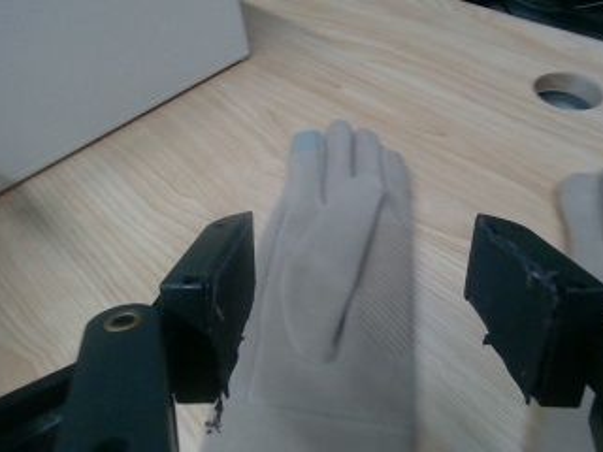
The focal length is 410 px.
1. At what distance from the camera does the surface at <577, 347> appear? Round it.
About 7 cm.
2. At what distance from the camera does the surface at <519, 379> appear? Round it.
About 8 cm.
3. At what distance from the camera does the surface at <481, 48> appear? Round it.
About 35 cm.
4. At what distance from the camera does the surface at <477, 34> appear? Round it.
About 36 cm.
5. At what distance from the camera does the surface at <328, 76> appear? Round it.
About 34 cm.
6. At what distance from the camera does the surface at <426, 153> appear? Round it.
About 27 cm.
